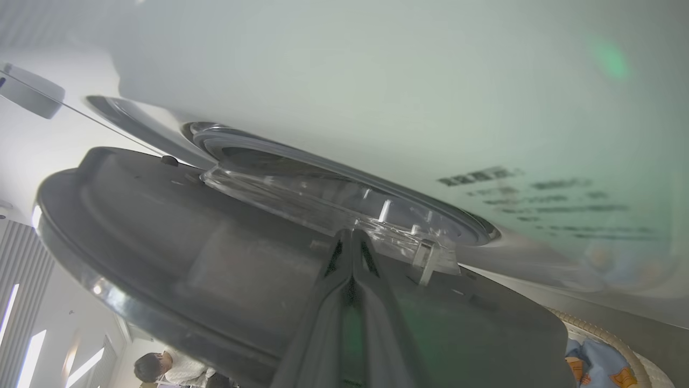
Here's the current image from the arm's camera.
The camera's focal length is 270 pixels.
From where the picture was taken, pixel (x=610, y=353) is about 0.342 m away.
